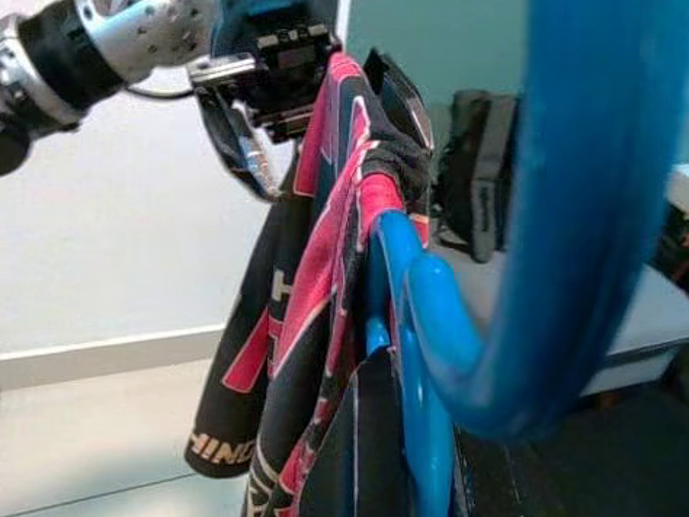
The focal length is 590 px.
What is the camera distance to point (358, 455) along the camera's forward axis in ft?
0.232

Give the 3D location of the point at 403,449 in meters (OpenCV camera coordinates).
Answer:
(0.007, 0.024, 0.072)

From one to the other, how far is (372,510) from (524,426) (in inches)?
0.80

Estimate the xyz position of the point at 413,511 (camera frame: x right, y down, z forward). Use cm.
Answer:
(0.8, 2.9, 6.6)

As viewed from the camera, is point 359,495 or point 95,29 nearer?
point 359,495

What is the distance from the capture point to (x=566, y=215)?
7.0cm

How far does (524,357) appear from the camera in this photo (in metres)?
0.070

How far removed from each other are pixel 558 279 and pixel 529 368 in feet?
0.037

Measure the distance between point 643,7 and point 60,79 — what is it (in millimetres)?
360

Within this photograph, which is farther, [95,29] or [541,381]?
[95,29]

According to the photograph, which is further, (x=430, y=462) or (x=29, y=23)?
(x=29, y=23)

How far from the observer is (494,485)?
0.069 m

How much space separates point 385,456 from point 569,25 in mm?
63

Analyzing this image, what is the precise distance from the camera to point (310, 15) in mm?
324

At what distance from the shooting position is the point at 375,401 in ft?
0.255

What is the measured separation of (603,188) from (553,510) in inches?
1.57

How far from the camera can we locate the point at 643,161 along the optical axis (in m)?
0.071

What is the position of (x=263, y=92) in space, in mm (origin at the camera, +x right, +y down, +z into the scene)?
(-45, -92, 333)

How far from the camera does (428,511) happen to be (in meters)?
0.067

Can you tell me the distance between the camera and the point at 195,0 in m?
0.342

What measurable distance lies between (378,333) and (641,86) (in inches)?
2.35
